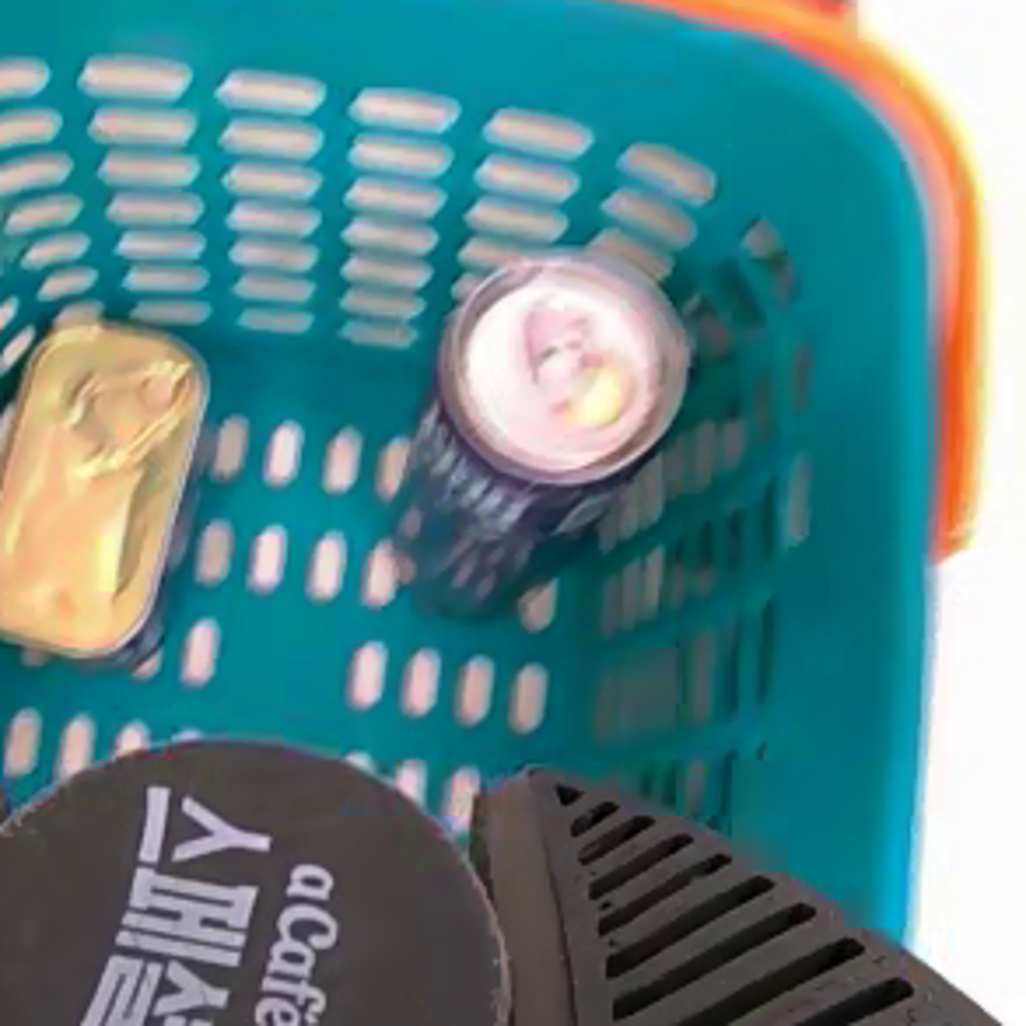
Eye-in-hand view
hey which is further back, the can located at x=562, y=372 or the gold-lidded tin located at x=85, y=509
Options: the gold-lidded tin | the can
the gold-lidded tin

Does the gold-lidded tin located at x=85, y=509 fit in 32 mm of space side to side?
Options: No | Yes
No

Estimate the actual length of the gold-lidded tin located at x=85, y=509.
Options: 212 mm | 51 mm | 104 mm | 432 mm
104 mm

